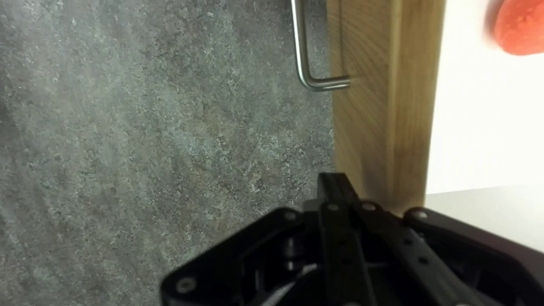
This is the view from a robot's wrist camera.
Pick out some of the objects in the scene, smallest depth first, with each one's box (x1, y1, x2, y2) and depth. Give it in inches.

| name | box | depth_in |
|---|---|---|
| wooden drawer | [327, 0, 445, 212] | 4.8 |
| red object | [494, 0, 544, 55] | 7.6 |

